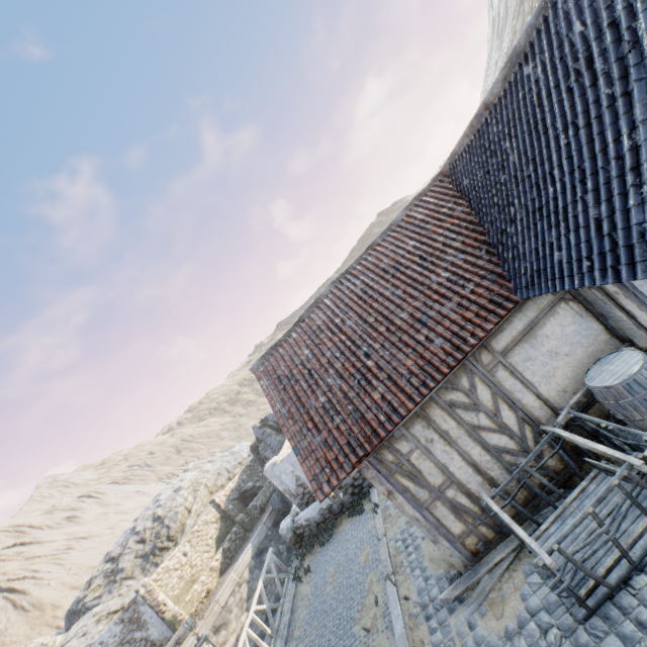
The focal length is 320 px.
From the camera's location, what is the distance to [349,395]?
6.96 metres

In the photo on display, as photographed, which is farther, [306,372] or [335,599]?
[335,599]

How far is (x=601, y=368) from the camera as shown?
5660 millimetres

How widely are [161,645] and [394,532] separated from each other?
16812 mm

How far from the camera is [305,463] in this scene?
6742mm

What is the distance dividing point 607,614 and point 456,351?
393 centimetres

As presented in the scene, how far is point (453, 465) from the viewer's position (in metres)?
6.16

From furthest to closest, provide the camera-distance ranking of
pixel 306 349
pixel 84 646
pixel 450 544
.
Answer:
pixel 84 646 > pixel 306 349 > pixel 450 544

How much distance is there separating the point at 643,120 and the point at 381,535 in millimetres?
10165

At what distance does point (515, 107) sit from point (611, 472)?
617 cm

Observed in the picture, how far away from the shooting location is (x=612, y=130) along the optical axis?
3.70 metres

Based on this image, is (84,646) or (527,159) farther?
(84,646)

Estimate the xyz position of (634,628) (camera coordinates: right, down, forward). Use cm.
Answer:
(368, 361, 383)

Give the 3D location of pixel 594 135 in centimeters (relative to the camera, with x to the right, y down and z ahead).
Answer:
(331, -229, 395)

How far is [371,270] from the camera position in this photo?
8.65 m

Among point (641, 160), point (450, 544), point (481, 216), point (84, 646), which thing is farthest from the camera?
point (84, 646)

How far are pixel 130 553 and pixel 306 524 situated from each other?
21.1 metres

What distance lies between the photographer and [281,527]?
1291 centimetres

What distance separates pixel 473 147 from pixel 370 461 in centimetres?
712

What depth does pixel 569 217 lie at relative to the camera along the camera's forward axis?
4570 mm

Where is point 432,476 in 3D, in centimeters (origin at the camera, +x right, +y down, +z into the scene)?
(208, 293, 618)

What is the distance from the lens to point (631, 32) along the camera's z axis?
334 centimetres

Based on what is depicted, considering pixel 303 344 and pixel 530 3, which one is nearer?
pixel 303 344
